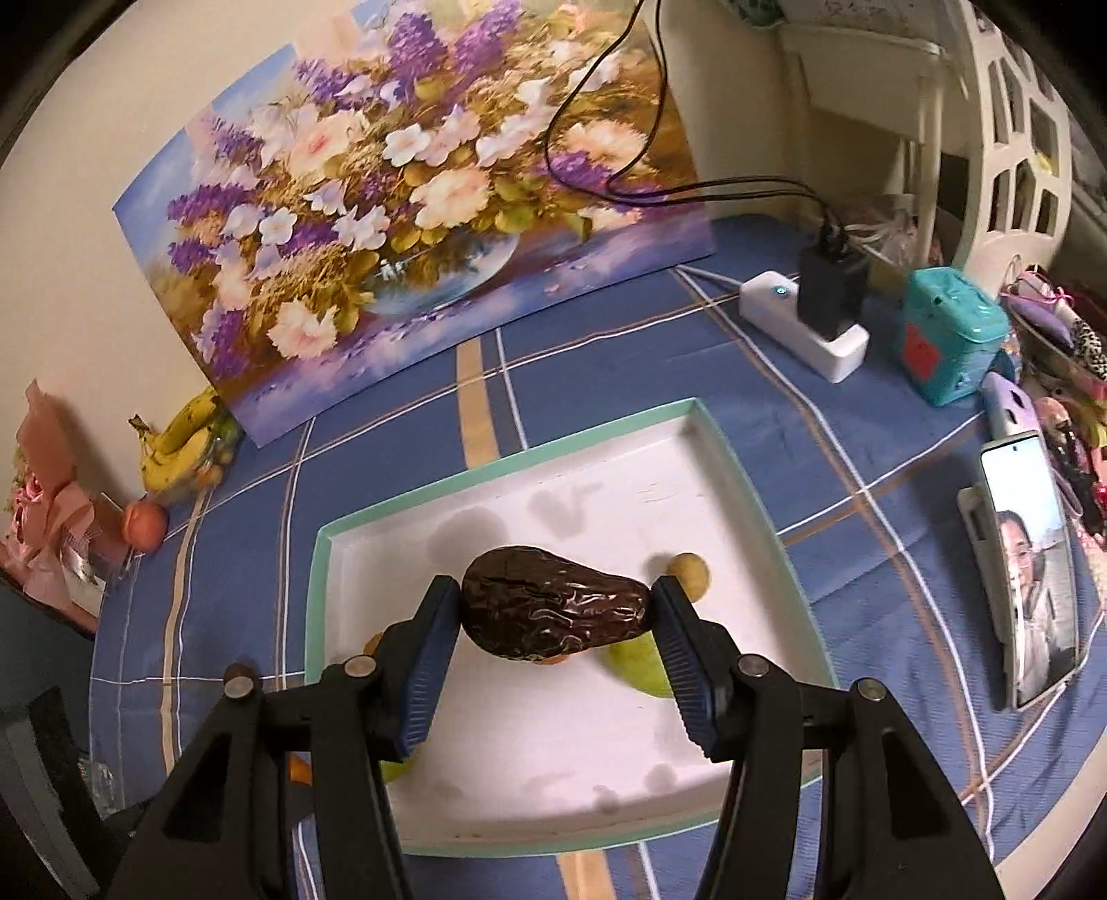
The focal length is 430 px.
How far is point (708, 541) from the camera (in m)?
0.234
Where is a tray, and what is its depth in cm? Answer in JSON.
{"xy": [559, 757], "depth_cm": 18.9}
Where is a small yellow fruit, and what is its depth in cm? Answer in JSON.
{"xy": [697, 579], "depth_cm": 20.3}
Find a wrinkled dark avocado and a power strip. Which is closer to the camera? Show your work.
Wrinkled dark avocado: pixel (528, 604), depth ≈ 10.7 cm
Power strip: pixel (766, 301), depth ≈ 29.5 cm
Compare the depths: 10.7 < 29.5
Answer: wrinkled dark avocado
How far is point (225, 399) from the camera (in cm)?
39.5
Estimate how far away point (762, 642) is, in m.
0.192
